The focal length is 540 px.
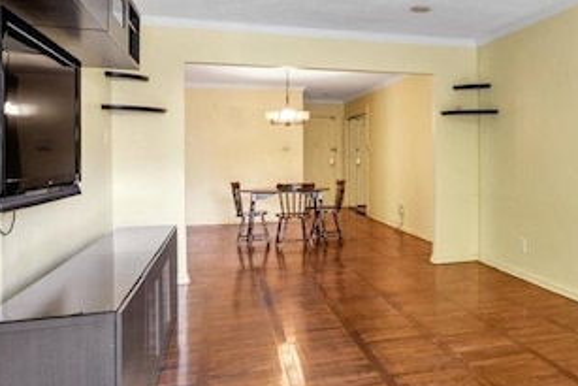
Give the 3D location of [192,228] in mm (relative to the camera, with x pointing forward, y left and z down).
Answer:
(9879, 1531, 579)

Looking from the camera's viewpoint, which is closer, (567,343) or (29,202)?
(29,202)

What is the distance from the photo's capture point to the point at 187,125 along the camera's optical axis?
1013 centimetres

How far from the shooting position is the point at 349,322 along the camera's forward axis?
406 cm

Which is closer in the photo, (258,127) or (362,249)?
(362,249)

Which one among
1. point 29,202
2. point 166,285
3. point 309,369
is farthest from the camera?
point 166,285

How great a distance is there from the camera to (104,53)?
137 inches

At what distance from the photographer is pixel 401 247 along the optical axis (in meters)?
7.02

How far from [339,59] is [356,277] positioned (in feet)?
7.29

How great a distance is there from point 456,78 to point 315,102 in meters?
5.98

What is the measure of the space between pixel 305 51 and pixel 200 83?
469 centimetres

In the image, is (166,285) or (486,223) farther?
(486,223)

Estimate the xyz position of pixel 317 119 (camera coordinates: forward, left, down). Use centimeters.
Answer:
(1159, -66, -158)

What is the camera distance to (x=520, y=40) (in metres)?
4.91

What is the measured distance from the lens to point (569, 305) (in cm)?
406

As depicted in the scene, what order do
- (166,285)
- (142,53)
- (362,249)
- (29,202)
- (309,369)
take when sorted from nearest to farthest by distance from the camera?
1. (29,202)
2. (309,369)
3. (166,285)
4. (142,53)
5. (362,249)

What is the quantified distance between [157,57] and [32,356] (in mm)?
3722

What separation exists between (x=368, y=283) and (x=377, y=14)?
253 cm

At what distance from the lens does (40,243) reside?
10.7 feet

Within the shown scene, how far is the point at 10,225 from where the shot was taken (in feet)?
9.37

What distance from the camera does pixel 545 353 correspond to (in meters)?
3.17

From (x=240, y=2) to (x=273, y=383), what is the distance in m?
3.06

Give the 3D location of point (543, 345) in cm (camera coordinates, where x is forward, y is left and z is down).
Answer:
(329, -163, 98)
